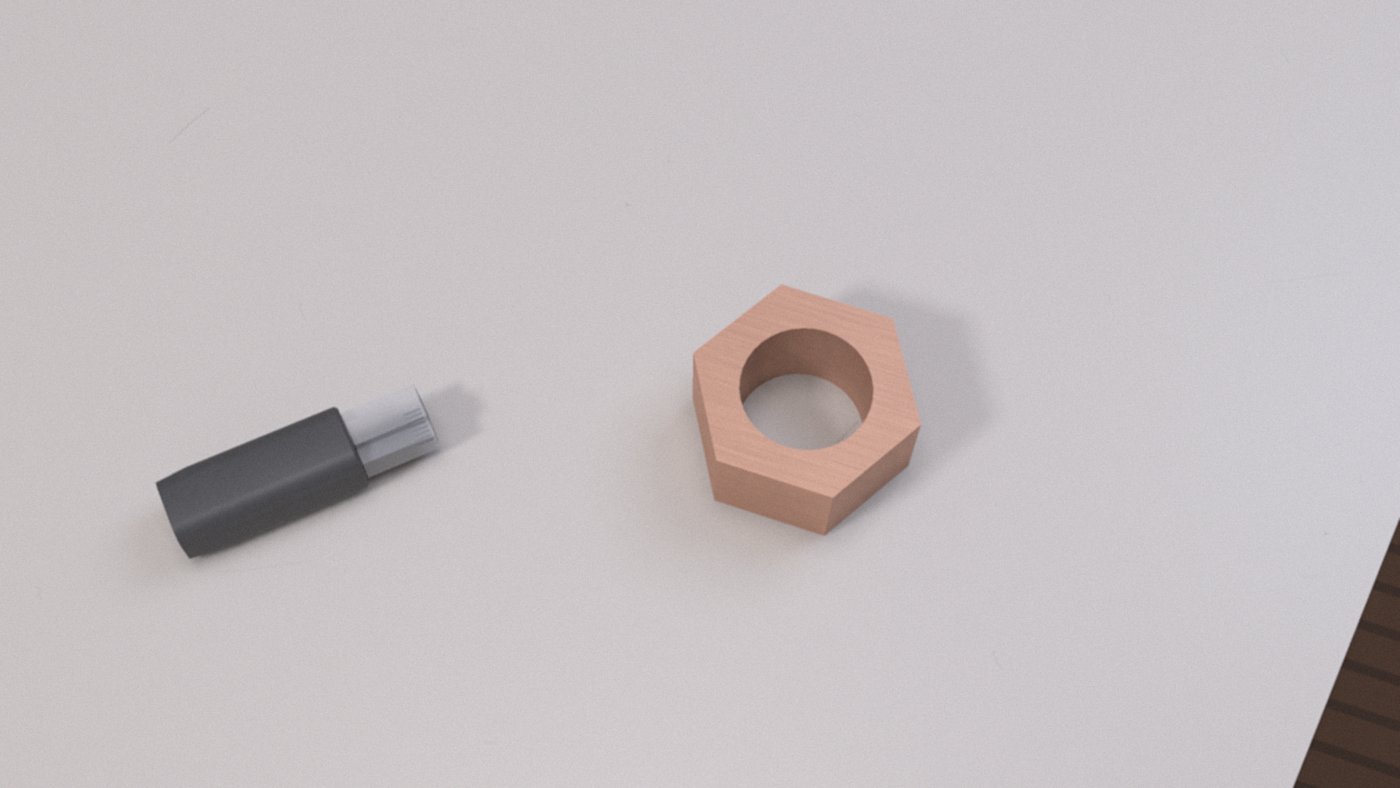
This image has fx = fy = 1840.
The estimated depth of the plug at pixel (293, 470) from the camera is 0.340 m.
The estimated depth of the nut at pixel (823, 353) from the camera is 0.355 m.
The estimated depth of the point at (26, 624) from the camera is 0.341 m.
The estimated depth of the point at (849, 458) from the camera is 0.335 m.
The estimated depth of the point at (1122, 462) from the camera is 0.358 m.
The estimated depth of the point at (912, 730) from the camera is 0.335 m.
